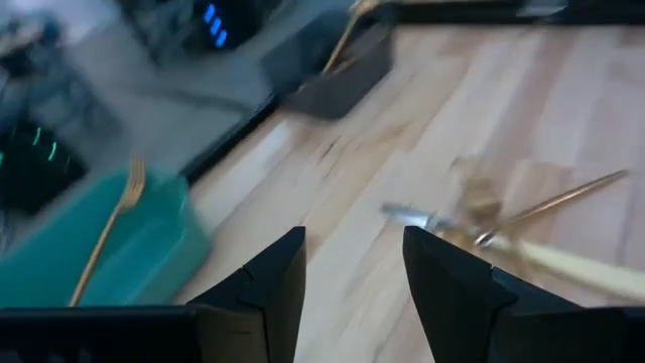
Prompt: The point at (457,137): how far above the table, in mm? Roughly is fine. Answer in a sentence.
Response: It's 0 millimetres up.

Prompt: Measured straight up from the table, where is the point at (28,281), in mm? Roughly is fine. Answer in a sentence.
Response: Its height is 52 millimetres.

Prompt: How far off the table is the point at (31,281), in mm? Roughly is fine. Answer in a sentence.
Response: It's 50 millimetres up.

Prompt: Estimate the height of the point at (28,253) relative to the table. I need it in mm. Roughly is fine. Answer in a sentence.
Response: It's 72 millimetres up.

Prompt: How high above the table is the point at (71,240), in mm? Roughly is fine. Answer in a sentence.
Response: Its height is 54 millimetres.

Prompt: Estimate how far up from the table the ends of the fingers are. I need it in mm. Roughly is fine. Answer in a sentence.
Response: The drop is 174 millimetres.

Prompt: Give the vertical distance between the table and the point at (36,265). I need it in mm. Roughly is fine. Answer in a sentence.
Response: Its height is 58 millimetres.

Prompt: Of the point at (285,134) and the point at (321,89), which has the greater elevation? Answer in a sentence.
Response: It's the point at (321,89).

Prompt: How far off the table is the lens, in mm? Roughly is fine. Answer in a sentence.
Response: It's 265 millimetres up.

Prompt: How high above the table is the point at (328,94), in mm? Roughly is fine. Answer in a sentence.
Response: It's 44 millimetres up.

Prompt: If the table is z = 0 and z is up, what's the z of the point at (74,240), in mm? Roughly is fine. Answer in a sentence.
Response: It's 53 millimetres up.

